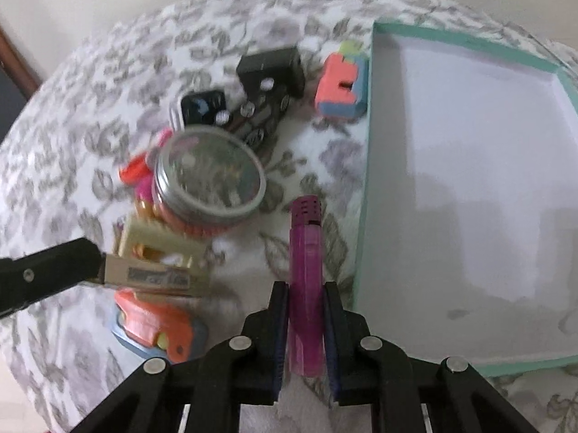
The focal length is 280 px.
- How wide must the gripper open to fit around the purple lighter located at (305, 237)? Roughly is fine.
- About 14 mm
- Depth check: which is nearer the camera, the teal-rimmed white shallow box located at (495, 255) or the purple lighter located at (305, 237)?
- The purple lighter
